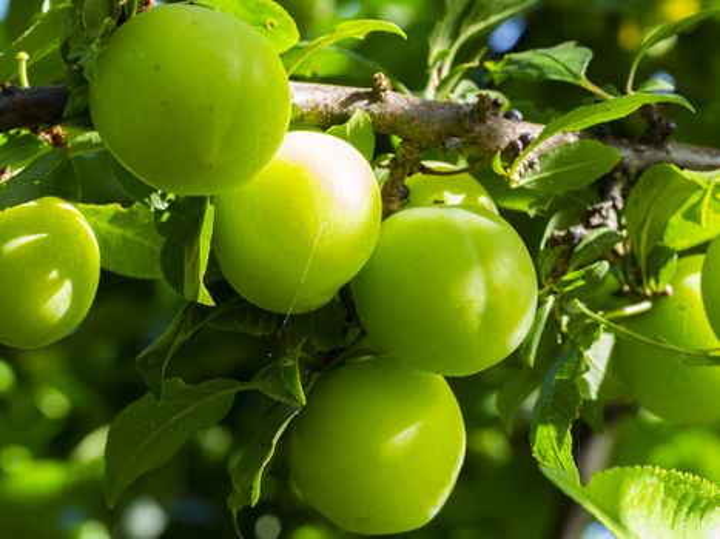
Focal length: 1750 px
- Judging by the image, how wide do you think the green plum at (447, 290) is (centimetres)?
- 3.9 cm
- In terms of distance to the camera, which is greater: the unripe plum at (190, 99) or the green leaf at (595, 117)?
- the green leaf
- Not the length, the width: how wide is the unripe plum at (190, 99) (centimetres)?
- 3.7 cm
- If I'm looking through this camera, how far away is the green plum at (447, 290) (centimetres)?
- 36.3 cm
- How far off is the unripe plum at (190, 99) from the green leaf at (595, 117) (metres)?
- 0.100 m
